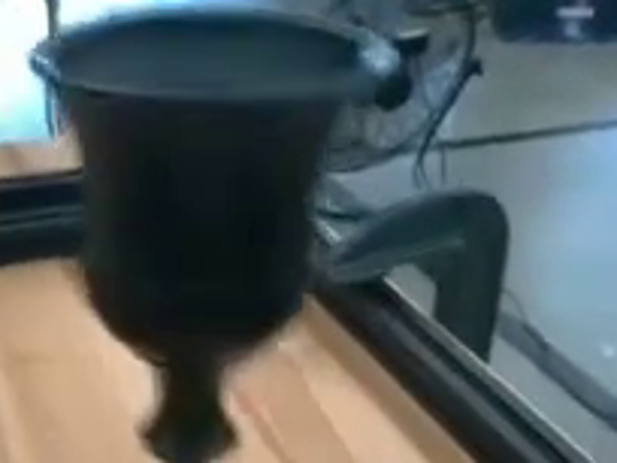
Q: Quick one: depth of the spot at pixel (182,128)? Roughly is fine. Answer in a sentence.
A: I'd estimate 86 millimetres.
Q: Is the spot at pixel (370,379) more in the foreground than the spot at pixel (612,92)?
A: Yes.
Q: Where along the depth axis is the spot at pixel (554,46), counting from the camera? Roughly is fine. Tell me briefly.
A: 4045 millimetres from the camera.
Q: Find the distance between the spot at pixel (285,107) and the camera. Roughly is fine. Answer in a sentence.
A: The depth is 87 millimetres.
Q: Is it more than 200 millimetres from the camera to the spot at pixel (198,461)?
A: No.
